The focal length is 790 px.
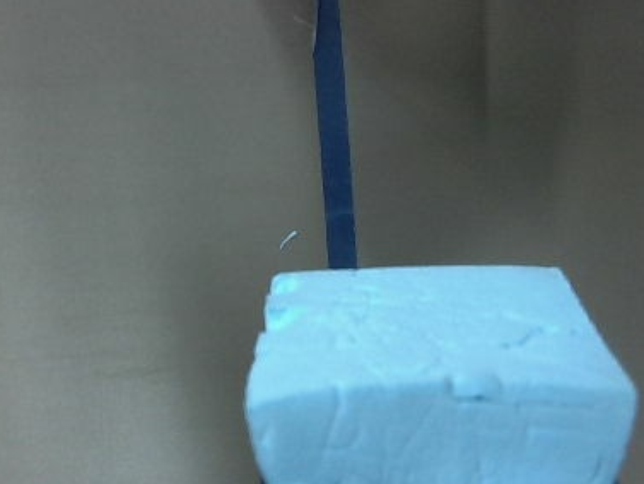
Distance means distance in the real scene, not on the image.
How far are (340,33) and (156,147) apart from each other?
7.2 centimetres

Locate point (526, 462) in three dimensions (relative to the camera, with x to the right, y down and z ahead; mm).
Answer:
(32, 34, 125)

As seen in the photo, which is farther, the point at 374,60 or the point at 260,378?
the point at 374,60

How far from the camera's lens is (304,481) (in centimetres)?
12.6

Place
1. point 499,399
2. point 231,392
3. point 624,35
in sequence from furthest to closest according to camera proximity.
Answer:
1. point 231,392
2. point 624,35
3. point 499,399

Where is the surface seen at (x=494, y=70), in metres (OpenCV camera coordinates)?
(0.058, -0.057, 0.259)

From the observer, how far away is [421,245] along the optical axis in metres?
0.27

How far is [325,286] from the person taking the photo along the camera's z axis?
5.97 inches

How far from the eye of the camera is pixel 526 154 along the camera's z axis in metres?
0.27

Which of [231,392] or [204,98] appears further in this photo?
[231,392]

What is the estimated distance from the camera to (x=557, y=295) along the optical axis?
14.6 centimetres

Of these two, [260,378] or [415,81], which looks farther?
[415,81]

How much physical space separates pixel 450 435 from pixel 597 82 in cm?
17.6

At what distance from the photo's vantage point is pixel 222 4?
0.835ft

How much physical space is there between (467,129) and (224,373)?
118mm

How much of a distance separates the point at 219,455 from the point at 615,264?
0.15 m

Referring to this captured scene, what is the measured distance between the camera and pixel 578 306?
0.14 metres

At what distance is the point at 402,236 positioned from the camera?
271 millimetres

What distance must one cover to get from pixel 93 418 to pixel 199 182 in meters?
0.09

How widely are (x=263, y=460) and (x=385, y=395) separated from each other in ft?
0.07

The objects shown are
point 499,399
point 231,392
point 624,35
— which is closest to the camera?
point 499,399

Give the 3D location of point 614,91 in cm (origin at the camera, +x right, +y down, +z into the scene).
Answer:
(9.9, -5.1, 26.1)

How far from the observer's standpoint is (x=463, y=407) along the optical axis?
0.12m
